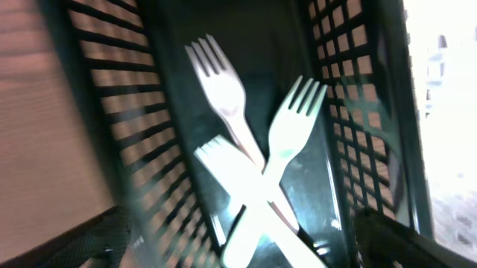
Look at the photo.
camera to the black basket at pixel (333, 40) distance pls 14.1 centimeters
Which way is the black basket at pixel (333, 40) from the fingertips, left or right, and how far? 5.5 centimeters to the right
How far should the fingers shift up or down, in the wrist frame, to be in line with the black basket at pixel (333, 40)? 5.9 centimeters up
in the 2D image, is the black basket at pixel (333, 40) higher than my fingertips yes
